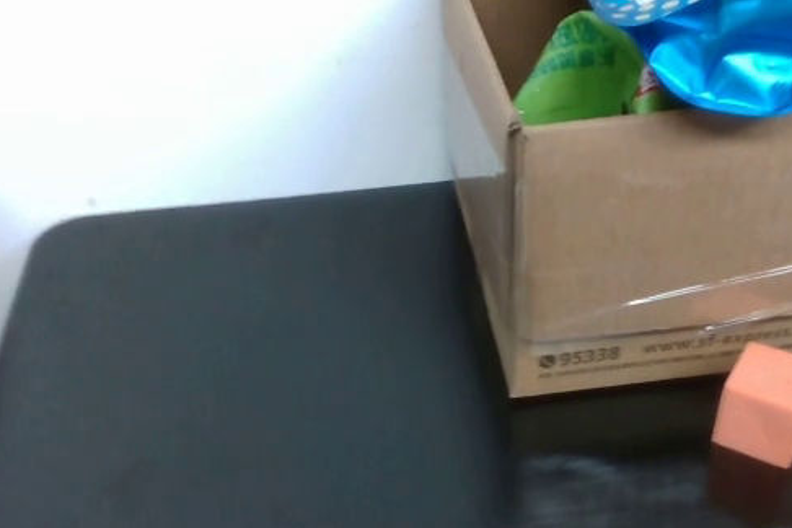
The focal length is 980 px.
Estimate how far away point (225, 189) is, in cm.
63.7
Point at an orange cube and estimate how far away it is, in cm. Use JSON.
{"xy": [771, 388], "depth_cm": 44.4}
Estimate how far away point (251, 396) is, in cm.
50.4
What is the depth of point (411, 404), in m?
0.494
